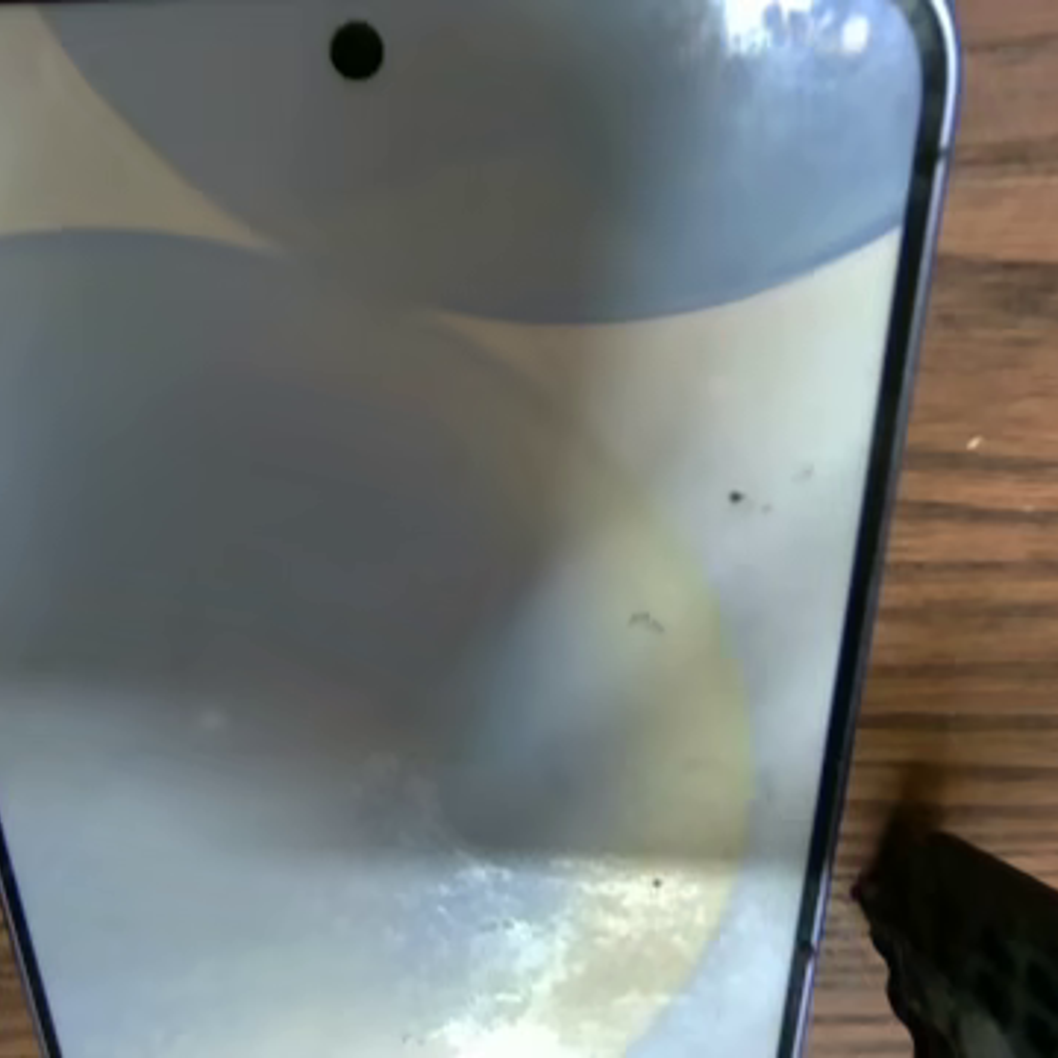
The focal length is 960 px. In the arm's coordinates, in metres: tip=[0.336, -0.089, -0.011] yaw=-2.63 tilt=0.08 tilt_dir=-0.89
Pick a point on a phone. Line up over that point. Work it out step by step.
Phone: pixel (383, 304)
Going straight down, the gripper lands at: (431, 869)
Gap right in the picture ≈ -0.005 m
Gap up in the picture ≈ 0.055 m
Picture right, in the arm's axes = (cos(yaw), sin(yaw)) = (cos(-2.63), sin(-2.63)) = (-0.872, -0.490)
Picture up, in the arm's axes = (-sin(yaw), cos(yaw)) = (0.490, -0.872)
Move = gap right · picture right + gap up · picture up = -0.005 · (-0.872, -0.490) + 0.055 · (0.490, -0.872) = (0.031, -0.046) m
Target = tip + move = (0.336, -0.089) + (0.031, -0.046) = (0.367, -0.135) m
Distance to move = √(0.031² + (-0.046)²) = 0.055 m
Lined up before the move (within 0.02 m)? 0.055 ≥ 0.02, so no
